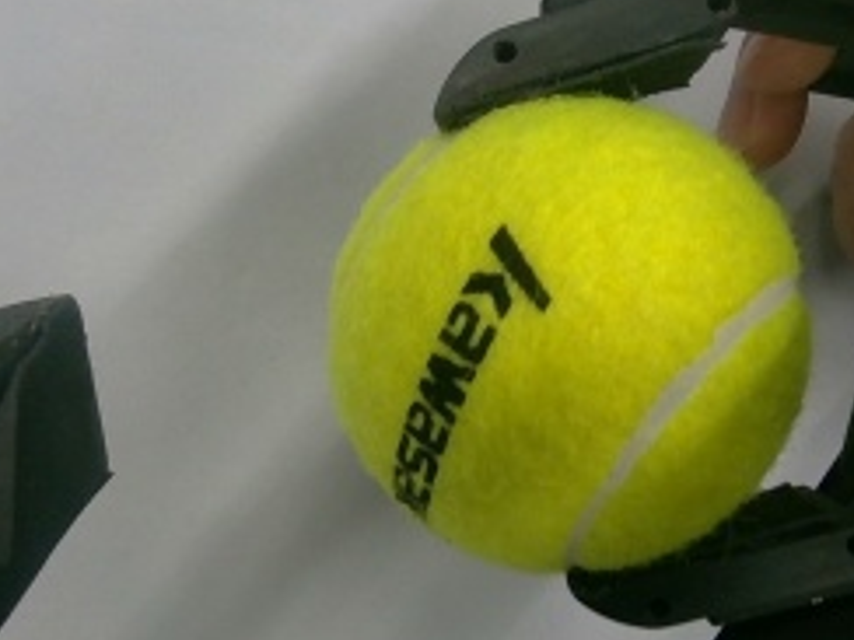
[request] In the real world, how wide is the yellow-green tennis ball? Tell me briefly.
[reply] Somewhere near 2.4 inches.
